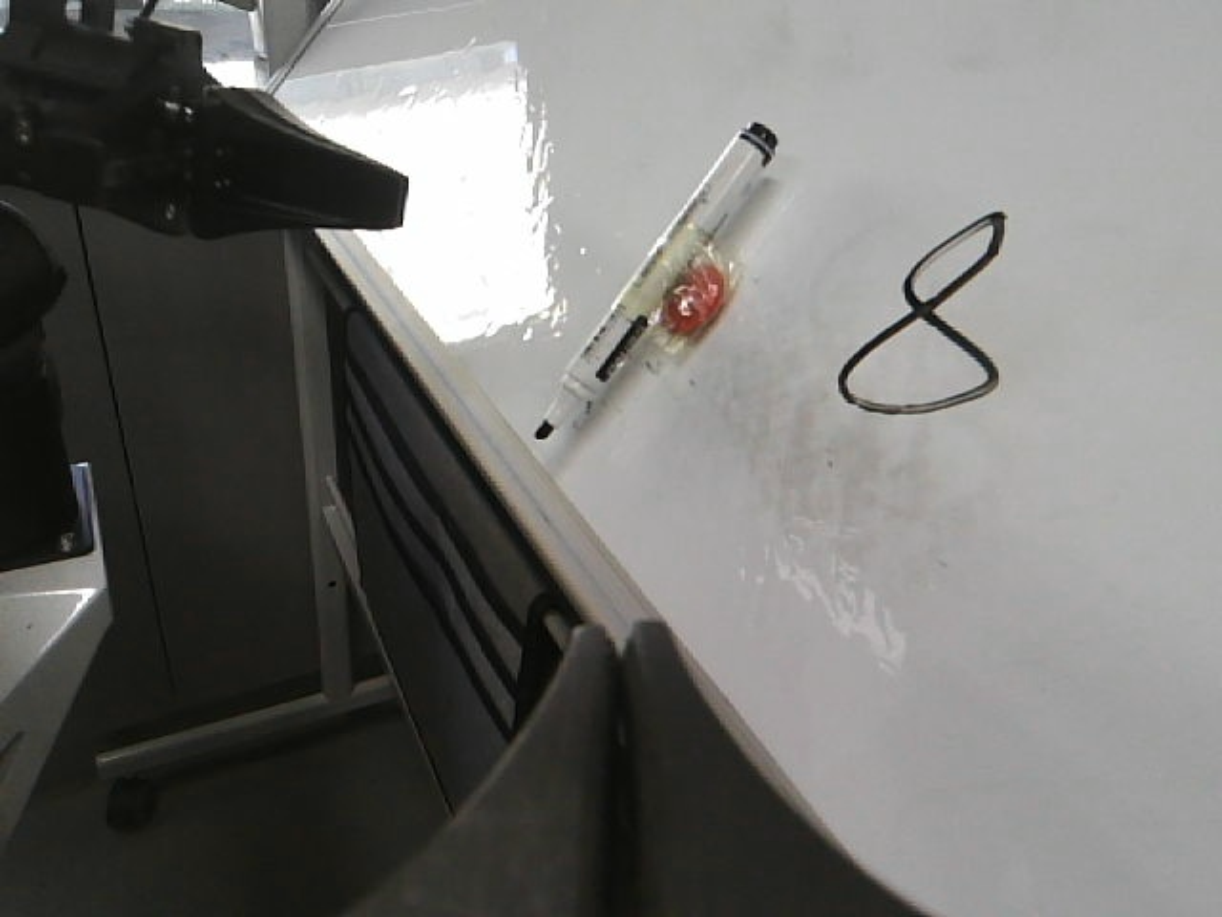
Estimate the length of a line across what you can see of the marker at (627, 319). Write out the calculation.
Physical span: about 14.3 cm
Endpoints: (540, 438), (768, 129)
Apparent span = sqrt((768 - 540)^2 + (438 - 129)^2) = 384 px
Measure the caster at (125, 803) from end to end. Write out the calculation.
Physical span: about 5.9 cm
Endpoints: (107, 802), (154, 807)
Apparent span = sqrt((154 - 107)^2 + (807 - 802)^2) = 47 px
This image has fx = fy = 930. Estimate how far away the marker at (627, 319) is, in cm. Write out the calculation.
Depth = focal length * physical span / apparent span = 930 * 14.3 / 384 = 34.6 cm
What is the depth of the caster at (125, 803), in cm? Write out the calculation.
Depth = focal length * physical span / apparent span = 930 * 5.9 / 47 = 116.7 cm
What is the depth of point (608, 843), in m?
0.077
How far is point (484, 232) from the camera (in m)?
0.498
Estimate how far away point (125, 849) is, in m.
1.207
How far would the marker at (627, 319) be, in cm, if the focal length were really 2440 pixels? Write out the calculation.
Depth = focal length * physical span / apparent span = 2440 * 14.3 / 384 = 90.9 cm
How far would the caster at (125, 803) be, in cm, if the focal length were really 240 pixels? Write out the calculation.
Depth = focal length * physical span / apparent span = 240 * 5.9 / 47 = 30.1 cm
